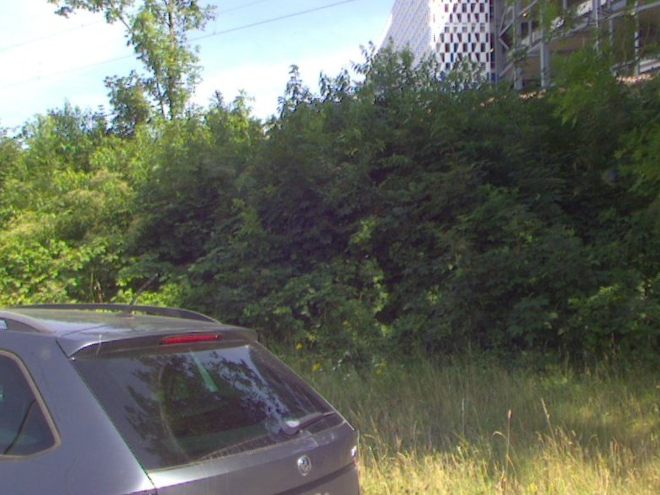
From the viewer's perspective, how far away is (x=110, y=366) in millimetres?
2507

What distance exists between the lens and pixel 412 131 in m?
13.7

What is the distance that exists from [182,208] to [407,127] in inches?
152

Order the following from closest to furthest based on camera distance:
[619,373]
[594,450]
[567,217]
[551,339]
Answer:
[594,450]
[619,373]
[551,339]
[567,217]

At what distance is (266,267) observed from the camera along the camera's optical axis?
11.6 metres

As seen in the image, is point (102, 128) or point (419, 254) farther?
point (102, 128)

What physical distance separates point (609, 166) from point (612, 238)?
1898mm

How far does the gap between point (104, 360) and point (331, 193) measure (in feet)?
29.8

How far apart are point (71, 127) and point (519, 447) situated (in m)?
18.5

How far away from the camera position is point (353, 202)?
11877 millimetres

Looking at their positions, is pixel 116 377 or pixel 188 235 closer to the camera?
pixel 116 377

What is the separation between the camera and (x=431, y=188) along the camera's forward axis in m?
12.4

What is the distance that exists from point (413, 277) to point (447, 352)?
5.31ft

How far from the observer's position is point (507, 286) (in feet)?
34.8

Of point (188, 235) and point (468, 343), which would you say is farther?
point (188, 235)

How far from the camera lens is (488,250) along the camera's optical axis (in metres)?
11.5

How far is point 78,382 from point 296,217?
8.97m

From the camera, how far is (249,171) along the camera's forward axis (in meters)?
13.6

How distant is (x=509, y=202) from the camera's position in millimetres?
11798

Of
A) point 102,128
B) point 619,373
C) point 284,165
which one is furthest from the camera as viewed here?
point 102,128

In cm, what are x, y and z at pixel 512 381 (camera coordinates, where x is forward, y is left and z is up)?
(872, -192, -136)

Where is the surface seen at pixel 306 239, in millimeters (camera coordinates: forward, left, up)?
(11726, 341, 112)

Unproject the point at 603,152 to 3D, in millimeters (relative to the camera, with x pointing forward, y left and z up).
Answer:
(13037, -4208, 1390)
